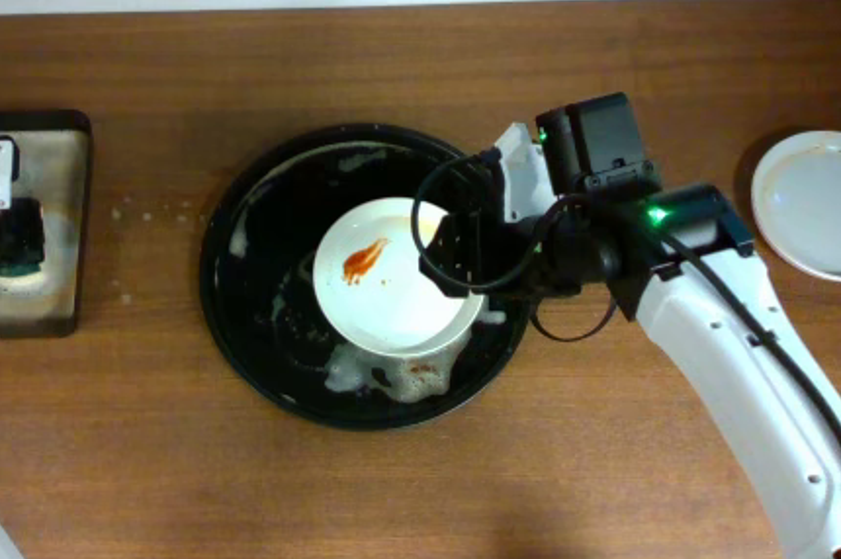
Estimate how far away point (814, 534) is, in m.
0.423
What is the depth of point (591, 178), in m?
0.584
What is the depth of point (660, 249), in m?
0.518
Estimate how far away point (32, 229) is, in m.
0.873
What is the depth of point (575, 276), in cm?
63.7
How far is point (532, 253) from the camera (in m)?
0.660
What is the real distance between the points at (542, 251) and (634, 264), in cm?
12.7
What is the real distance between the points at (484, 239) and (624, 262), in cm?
15.5
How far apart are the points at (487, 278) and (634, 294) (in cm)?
15.4
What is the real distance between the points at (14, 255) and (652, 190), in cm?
59.3
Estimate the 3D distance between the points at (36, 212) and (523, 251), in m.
0.478
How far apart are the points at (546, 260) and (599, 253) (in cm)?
10.8
